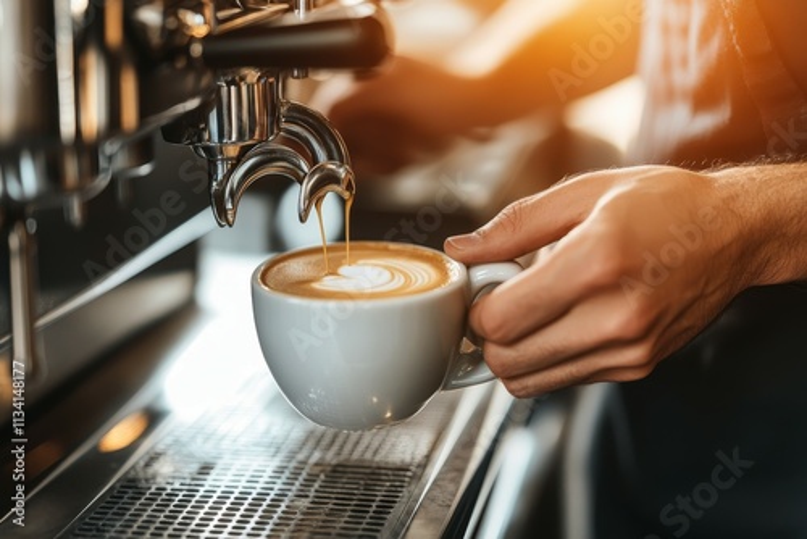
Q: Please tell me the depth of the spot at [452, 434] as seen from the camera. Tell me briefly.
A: Roughly 79.4 cm.
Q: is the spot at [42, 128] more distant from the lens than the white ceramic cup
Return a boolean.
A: False
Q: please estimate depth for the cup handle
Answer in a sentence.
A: I'd estimate 73.9 cm.
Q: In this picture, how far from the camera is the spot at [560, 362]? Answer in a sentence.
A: That's 74.9 cm.
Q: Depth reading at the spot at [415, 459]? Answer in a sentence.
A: That's 76.7 cm.
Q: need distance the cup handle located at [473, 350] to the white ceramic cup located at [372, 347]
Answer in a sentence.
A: My estimate is 7.4 cm.
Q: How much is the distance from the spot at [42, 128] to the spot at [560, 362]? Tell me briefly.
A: 29.2 cm
